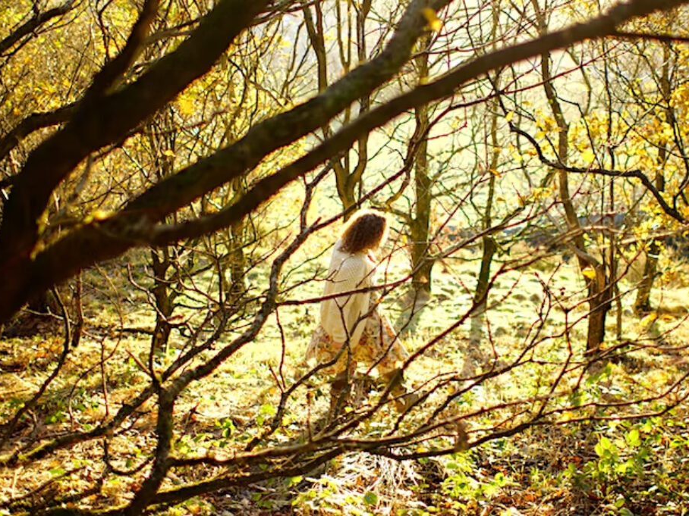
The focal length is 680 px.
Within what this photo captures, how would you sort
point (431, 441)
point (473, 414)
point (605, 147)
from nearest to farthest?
point (473, 414) < point (431, 441) < point (605, 147)

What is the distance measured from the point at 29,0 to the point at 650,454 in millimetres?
8807

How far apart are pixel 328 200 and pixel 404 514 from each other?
1739 cm

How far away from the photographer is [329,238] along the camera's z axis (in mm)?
15627

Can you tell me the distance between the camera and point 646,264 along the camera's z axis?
32.6 ft

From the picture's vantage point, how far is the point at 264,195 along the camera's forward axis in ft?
4.30

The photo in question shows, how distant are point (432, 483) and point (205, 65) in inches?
135

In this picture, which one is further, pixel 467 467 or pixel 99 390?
pixel 99 390

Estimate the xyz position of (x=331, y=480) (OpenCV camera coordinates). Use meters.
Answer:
(-0.07, 1.24, 3.79)

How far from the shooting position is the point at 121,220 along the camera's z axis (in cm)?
126

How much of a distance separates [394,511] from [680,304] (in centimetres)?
932

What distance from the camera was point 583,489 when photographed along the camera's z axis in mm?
4017

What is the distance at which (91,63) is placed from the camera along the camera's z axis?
8025 millimetres

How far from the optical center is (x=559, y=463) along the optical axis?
4640 mm

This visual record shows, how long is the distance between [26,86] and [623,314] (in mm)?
9573

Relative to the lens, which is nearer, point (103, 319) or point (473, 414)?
point (473, 414)

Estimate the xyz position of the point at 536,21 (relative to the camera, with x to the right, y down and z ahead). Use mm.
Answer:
(2013, -2477, 6976)

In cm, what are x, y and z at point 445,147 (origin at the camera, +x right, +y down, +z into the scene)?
(229, -252, 1529)

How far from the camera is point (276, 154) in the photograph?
8630 millimetres

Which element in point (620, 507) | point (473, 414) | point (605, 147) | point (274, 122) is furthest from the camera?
point (605, 147)

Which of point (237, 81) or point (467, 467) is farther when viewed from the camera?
point (237, 81)

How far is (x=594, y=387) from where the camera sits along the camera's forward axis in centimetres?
523

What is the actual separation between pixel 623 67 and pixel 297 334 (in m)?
5.69
